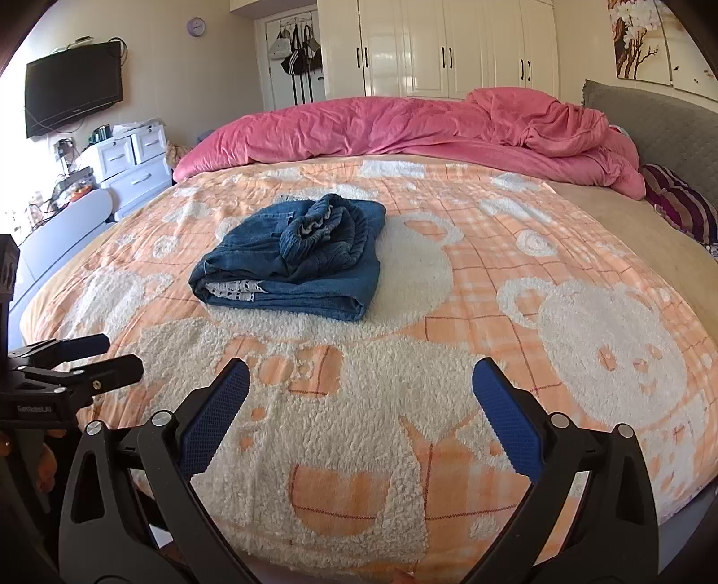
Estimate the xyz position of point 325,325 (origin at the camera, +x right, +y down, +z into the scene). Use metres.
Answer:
(-0.028, 0.033, 0.230)

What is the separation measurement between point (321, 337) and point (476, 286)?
159 millimetres

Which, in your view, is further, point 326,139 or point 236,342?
point 326,139

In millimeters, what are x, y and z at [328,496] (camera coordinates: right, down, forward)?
(-17, 118, 122)

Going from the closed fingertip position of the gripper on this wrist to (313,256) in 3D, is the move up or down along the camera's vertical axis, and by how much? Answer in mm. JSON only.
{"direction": "up", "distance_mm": 64}

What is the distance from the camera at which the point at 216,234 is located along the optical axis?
393 millimetres

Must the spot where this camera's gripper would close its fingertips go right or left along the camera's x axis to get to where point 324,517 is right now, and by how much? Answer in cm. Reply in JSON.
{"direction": "left", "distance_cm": 2.0}

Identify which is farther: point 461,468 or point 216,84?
point 216,84

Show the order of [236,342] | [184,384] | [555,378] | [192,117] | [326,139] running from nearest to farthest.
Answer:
[555,378] < [184,384] < [236,342] < [326,139] < [192,117]

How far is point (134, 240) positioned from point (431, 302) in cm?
57.0

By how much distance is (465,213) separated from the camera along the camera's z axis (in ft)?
1.299

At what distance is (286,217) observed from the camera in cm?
31.7

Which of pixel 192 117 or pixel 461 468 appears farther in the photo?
pixel 192 117

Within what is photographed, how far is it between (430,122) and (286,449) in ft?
2.876

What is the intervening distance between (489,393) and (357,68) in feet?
9.510

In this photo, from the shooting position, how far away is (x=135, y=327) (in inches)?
9.10

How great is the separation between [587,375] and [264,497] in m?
0.237

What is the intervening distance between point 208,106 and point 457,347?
2872 mm

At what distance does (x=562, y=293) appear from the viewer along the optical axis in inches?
9.08

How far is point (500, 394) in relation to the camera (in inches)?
3.25

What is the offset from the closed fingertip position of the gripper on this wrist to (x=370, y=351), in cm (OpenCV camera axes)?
(0.8, 1.3, 7.4)

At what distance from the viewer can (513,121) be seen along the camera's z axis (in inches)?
25.61

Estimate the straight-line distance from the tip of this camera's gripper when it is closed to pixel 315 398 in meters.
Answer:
0.065

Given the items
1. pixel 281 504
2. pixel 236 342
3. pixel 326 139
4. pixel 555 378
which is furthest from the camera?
pixel 326 139

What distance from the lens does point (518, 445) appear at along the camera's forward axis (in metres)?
0.064

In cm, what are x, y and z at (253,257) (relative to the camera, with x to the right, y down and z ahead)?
(-9.4, -2.6, 23.5)

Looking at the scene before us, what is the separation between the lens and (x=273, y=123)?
31.01 inches
